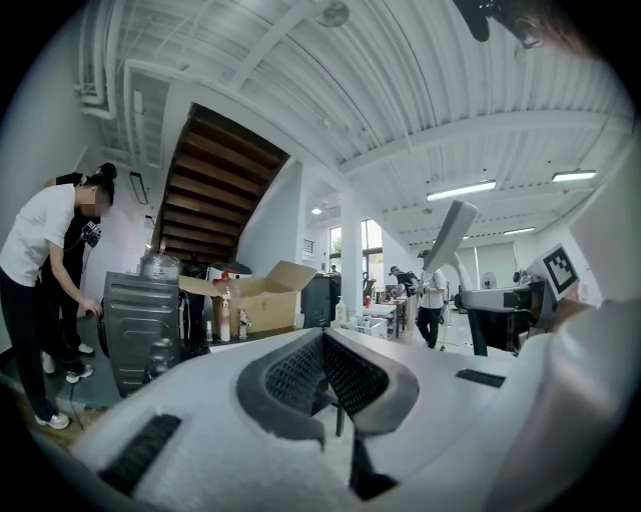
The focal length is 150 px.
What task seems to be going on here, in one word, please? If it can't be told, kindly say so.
Unclear
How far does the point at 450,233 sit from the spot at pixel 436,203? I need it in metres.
About 3.60 m
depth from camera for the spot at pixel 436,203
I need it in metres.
About 2.69 m
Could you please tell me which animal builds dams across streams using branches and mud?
The beaver
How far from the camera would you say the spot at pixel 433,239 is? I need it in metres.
About 4.43 m
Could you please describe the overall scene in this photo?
This is a wide fisheye view of a bright indoor room with a white ribbed ceiling, strip lights and the underside of a wooden staircase. On the left, a person in a white top leans over a dark grey object beside an open cardboard box, and other people stand further back. A pale device with dark, textured jaw-like parts fills the foreground.
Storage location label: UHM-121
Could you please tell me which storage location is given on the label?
UHM-121
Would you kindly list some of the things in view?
People, staircase, cardboard box, bottles, ceiling lights
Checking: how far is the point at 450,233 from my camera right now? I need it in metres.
About 0.15 m
